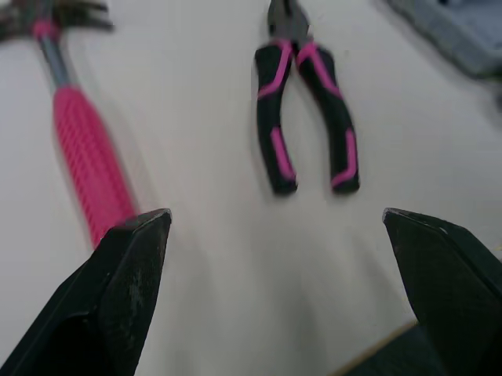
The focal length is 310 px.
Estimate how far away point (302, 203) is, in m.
0.154
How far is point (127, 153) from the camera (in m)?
0.157
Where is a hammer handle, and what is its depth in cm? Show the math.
Location: (83, 156)
Edges: (69, 170), (115, 155)
Span in the image = √((115 − 69)² + (170 − 155)²) = 48 px
True span ≈ 2.1 cm
Depth = focal length × true span ÷ span in the image = 310 × 2.1 ÷ 48 = 13.6 cm
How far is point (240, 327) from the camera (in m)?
0.126
